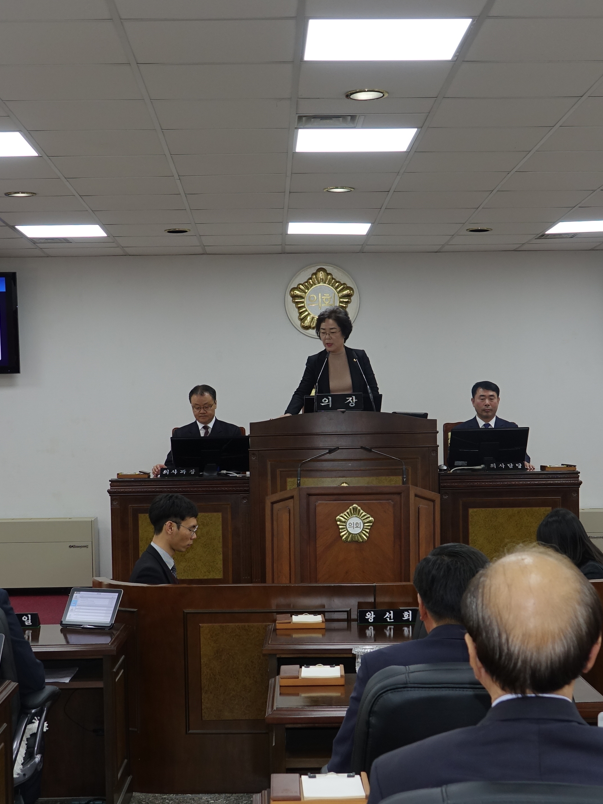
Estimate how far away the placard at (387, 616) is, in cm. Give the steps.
Edge pixels: (356, 617), (418, 616)
Real span: about 25.8 cm
Span in pixels = sqrt((418 - 356)^2 + (617 - 616)^2) = 62 px
Focal length: about 1360 px
Depth = focal length * real span / span in pixels = 1360 * 25.8 / 62 = 565.9 cm
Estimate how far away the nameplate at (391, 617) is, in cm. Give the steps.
Edge pixels: (356, 617), (417, 616)
Real span: about 25.8 cm
Span in pixels = sqrt((417 - 356)^2 + (617 - 616)^2) = 61 px
Depth = focal length * real span / span in pixels = 1360 * 25.8 / 61 = 575.2 cm
